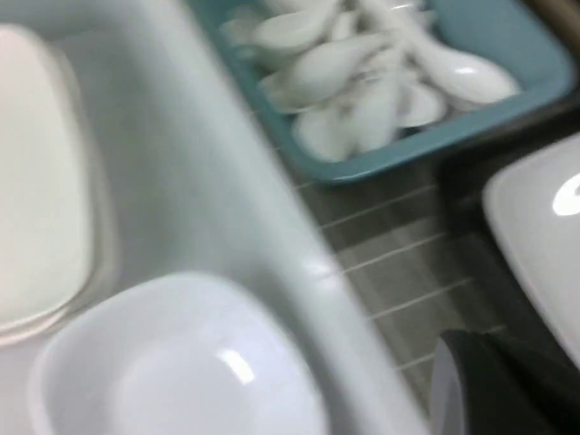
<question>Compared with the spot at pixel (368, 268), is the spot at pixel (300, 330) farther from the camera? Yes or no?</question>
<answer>no</answer>
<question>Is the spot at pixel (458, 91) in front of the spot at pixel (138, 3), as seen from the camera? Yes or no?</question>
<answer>no</answer>
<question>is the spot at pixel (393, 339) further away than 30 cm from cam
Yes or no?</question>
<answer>yes</answer>
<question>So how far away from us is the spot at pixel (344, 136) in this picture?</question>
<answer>roughly 43.9 cm</answer>
